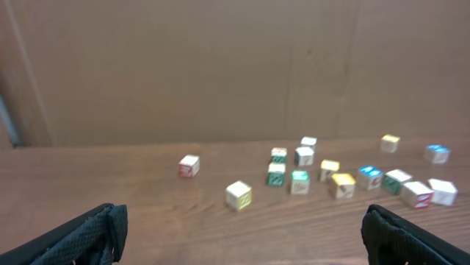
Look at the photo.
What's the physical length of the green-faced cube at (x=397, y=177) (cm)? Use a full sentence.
The actual length of the green-faced cube at (x=397, y=177) is close to 4.6 centimeters.
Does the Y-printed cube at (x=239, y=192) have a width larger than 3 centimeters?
Yep
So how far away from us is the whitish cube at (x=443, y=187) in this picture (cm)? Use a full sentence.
Measured from the camera, the whitish cube at (x=443, y=187) is 39.8 centimeters away.
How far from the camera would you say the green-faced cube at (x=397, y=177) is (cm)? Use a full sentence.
Looking through the camera, the green-faced cube at (x=397, y=177) is about 42.5 centimeters away.
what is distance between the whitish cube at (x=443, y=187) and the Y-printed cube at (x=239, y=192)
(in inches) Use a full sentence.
distance from the whitish cube at (x=443, y=187) to the Y-printed cube at (x=239, y=192) is roughly 13.6 inches
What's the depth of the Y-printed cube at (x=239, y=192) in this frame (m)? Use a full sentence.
From the lens, the Y-printed cube at (x=239, y=192) is about 0.391 meters away.
